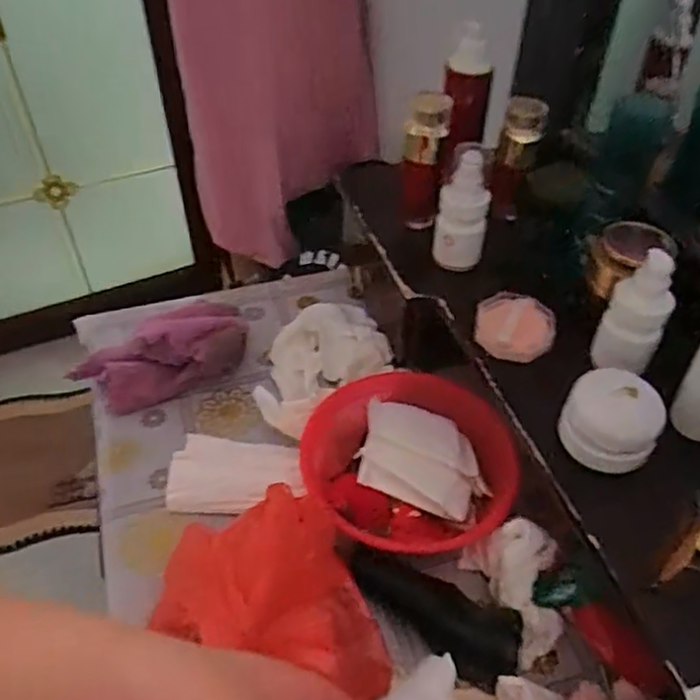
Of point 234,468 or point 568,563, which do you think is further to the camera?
point 234,468

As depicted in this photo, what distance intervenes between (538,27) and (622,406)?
1.551 feet

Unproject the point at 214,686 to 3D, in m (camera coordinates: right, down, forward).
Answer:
(-0.059, 0.147, 0.295)

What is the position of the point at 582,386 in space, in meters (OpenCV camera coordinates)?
(0.159, 0.025, 0.461)

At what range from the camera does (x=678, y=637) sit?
463 mm

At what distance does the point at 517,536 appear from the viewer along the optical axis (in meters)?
0.502

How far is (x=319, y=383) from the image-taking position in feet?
2.199

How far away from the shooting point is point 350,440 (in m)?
0.569

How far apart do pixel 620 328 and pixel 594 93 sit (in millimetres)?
271

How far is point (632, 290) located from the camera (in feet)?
1.588

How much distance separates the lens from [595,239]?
0.563m

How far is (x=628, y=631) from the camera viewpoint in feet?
1.580

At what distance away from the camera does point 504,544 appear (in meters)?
0.507

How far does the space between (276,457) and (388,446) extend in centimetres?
10.3

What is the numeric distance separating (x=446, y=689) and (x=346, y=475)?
0.791 ft

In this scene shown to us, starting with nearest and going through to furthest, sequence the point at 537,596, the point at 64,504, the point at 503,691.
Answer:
the point at 503,691 → the point at 537,596 → the point at 64,504

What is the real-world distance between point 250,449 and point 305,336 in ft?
0.460

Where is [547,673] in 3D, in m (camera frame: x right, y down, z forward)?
(0.143, 0.235, 0.492)

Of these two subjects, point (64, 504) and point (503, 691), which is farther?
point (64, 504)

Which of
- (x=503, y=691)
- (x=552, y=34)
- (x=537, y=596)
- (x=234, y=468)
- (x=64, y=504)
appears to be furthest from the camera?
(x=64, y=504)

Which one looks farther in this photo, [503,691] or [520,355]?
[520,355]

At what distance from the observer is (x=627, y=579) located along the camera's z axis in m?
0.494

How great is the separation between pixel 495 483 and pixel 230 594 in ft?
0.779
